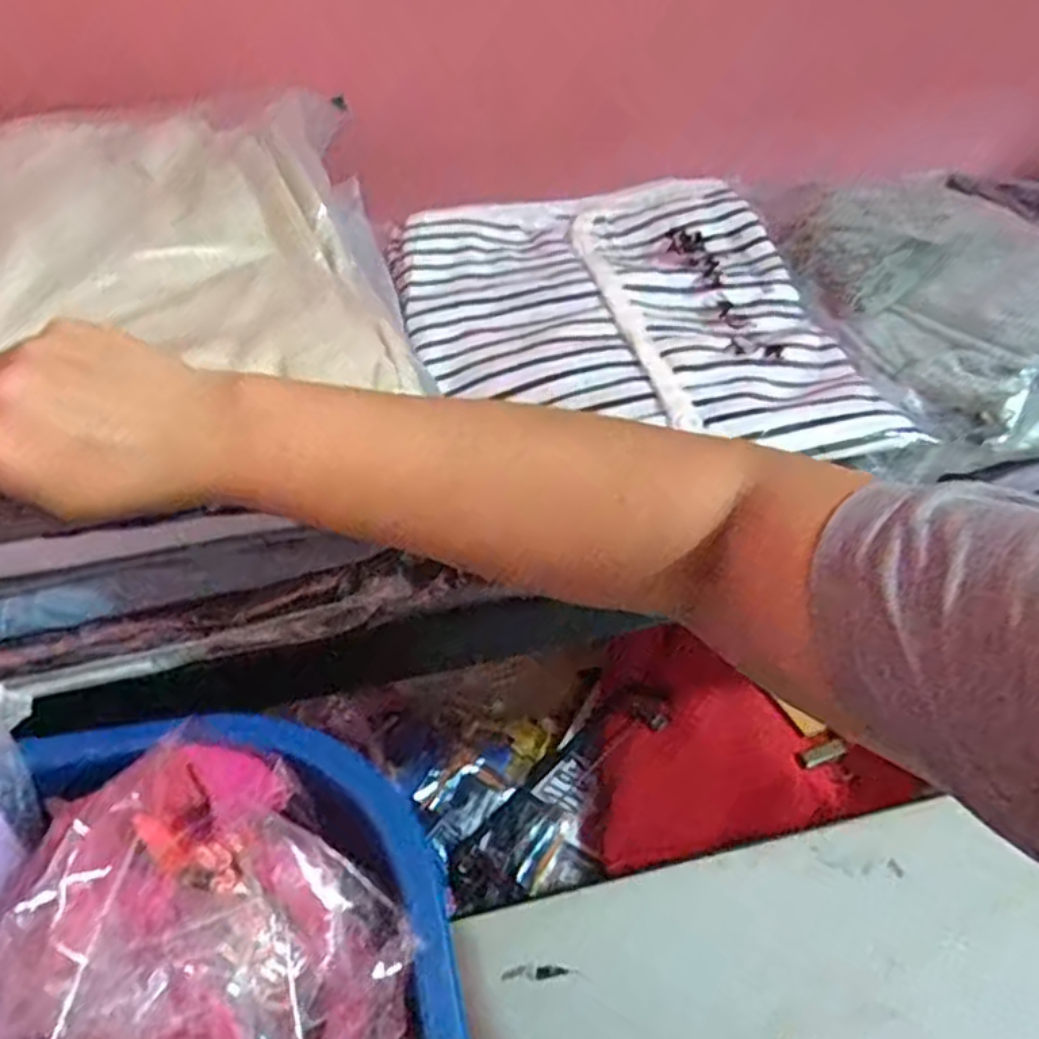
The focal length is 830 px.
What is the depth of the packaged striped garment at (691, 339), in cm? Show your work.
Edges: (415, 349), (932, 439)
True size ~ 32.8 cm
Size in the image = sqrt((932 - 415)**2 + (439 - 349)**2) = 525 px
Depth = focal length * true size / size in the image = 830 * 32.8 / 525 = 51.9 cm
